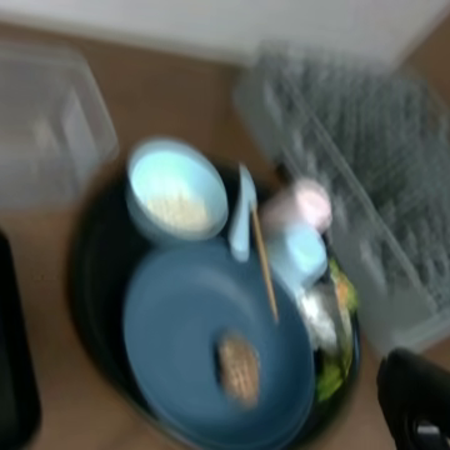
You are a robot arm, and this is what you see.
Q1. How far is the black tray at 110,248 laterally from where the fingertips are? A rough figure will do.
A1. Left 3 in

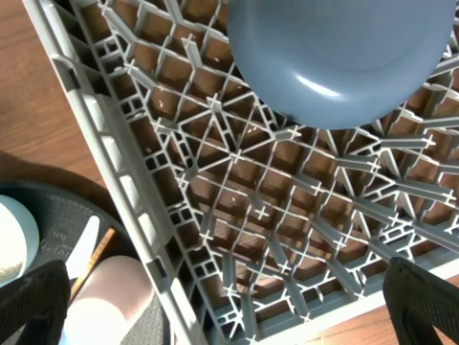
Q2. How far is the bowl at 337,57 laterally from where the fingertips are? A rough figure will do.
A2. Right 3 in

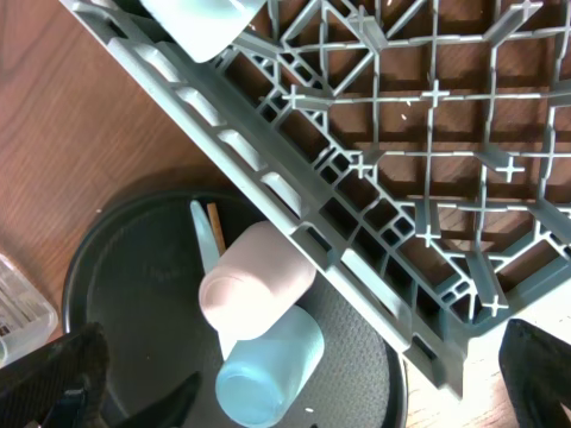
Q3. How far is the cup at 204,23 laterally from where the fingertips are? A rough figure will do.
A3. Left 2 in

